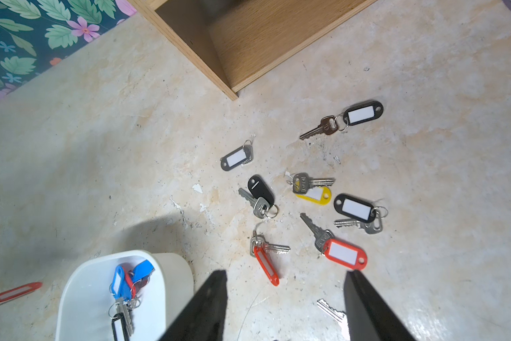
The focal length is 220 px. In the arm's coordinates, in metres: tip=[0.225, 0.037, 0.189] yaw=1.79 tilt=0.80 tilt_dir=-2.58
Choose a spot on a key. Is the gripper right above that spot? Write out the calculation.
Key: pixel (331, 312)
Going straight down, the gripper lands at: (330, 246)
Gap right in the image ~ -0.002 m
Gap up in the image ~ -0.064 m
Image right, in the arm's axes = (cos(yaw), sin(yaw)) = (cos(1.79), sin(1.79)) = (-0.217, 0.976)
Image up, in the arm's axes = (-sin(yaw), cos(yaw)) = (-0.976, -0.217)
Move = gap right * image right + gap up * image up = -0.002 * (-0.217, 0.976) + (-0.064) * (-0.976, -0.217) = (0.063, 0.012) m
Goal = tip + move = (0.225, 0.037) + (0.063, 0.012) = (0.288, 0.049) m
Length of the move = sqrt(0.063**2 + 0.012**2) = 0.064 m
Lined up (within 0.02 m)? 0.064 >= 0.02, so no
